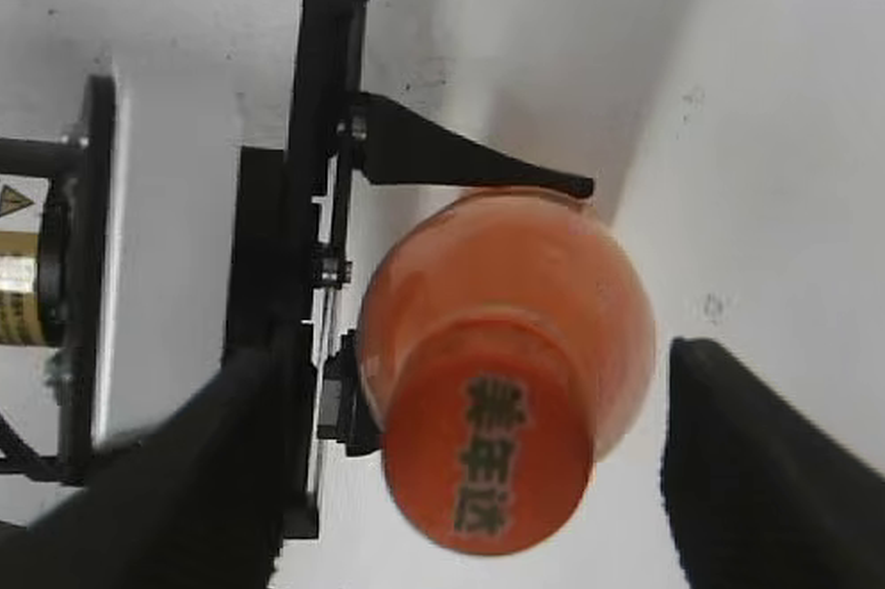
Query: Once the picture is rotated 180 degrees, which would have the larger top-origin y pixel value, the orange cap at (x=488, y=440) or the bottle at (x=504, y=347)?
Result: The bottle.
Query: If the picture loses rows of pixels from its bottom, does the orange cap at (x=488, y=440) outlast the bottle at (x=504, y=347)?
Result: No.
